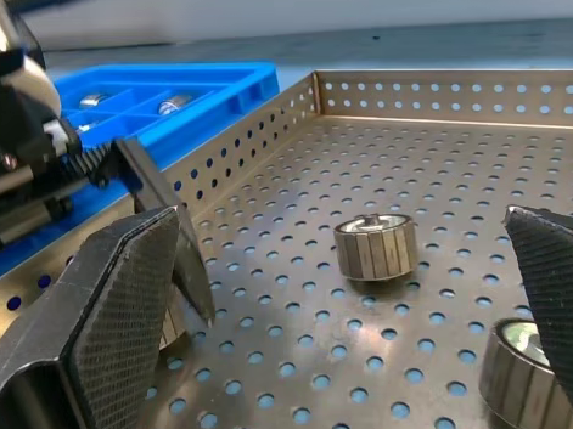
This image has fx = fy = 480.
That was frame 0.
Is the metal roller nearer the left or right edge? right
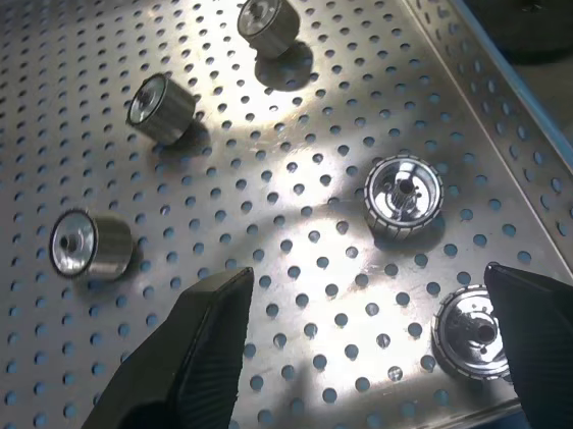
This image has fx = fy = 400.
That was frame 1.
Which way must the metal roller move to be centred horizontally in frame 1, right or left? right
